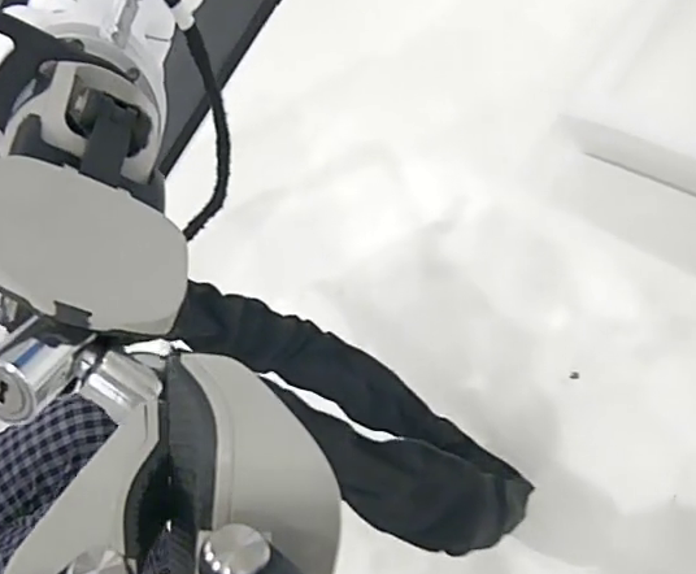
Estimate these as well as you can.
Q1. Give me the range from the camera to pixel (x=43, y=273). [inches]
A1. 6 inches.

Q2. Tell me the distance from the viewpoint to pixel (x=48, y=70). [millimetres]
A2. 243 millimetres.

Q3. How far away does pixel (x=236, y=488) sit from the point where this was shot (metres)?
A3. 0.09 metres.

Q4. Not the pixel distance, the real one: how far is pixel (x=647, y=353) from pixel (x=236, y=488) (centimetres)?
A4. 30 centimetres.

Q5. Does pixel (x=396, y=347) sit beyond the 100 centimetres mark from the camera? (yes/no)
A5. No.

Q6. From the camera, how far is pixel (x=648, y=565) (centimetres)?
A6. 31 centimetres.

